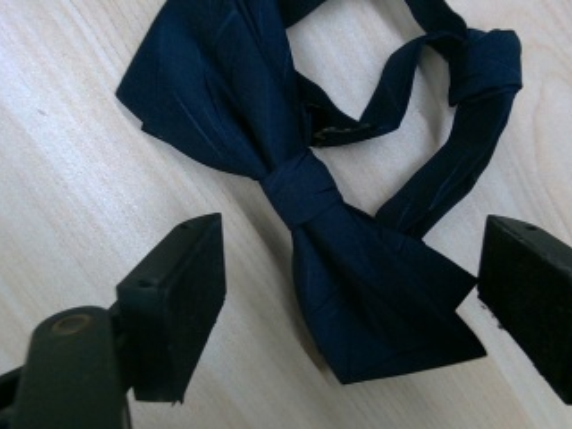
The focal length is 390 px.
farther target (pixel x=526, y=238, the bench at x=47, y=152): the bench at x=47, y=152
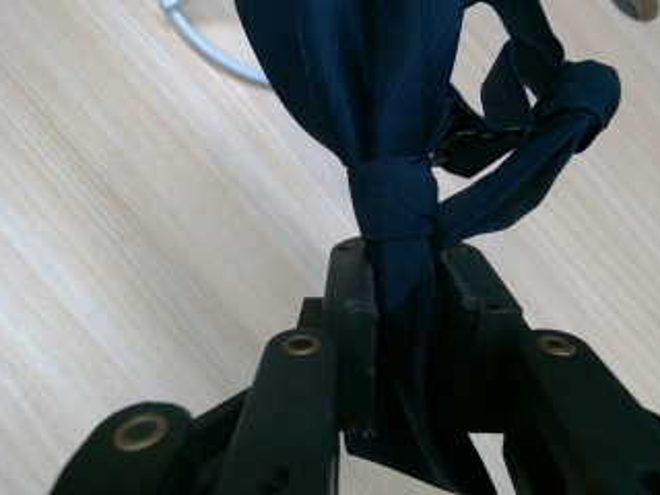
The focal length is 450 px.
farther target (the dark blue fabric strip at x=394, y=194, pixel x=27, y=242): pixel x=27, y=242
